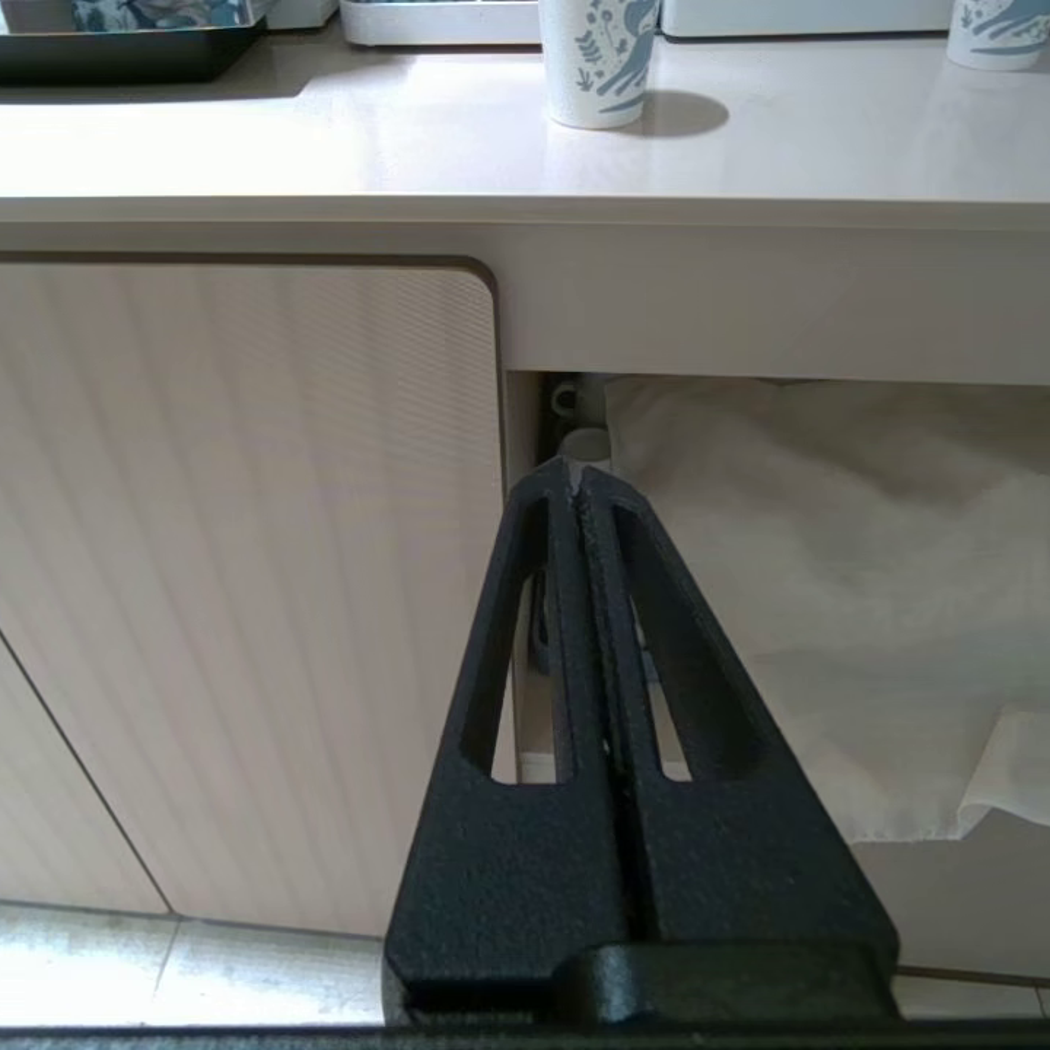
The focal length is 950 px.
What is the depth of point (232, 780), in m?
0.863
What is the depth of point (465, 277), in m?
0.492
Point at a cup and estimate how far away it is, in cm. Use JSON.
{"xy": [617, 56], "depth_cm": 49.6}
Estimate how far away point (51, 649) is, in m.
0.755
